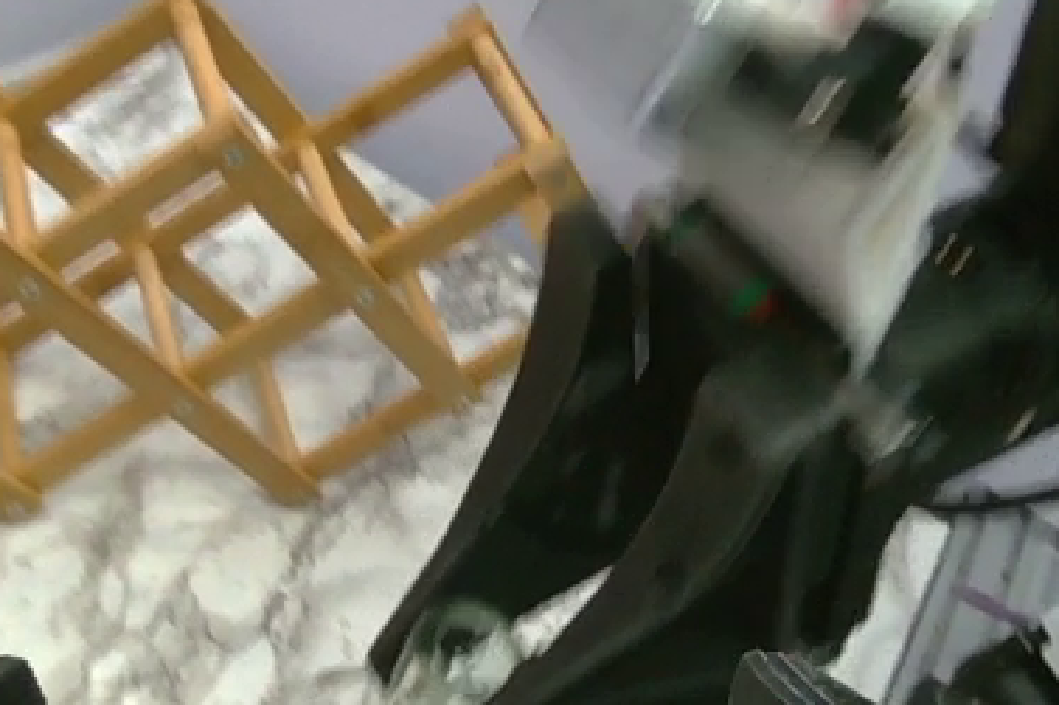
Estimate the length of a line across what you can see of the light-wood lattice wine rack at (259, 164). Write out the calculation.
Actual size ≈ 23.2 cm
Opposite edges: (35, 505), (101, 32)
Size in the image = √((101 − 35)² + (505 − 32)²) = 478 px
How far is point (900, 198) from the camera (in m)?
0.19
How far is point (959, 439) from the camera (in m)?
0.25
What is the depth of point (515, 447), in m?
0.27
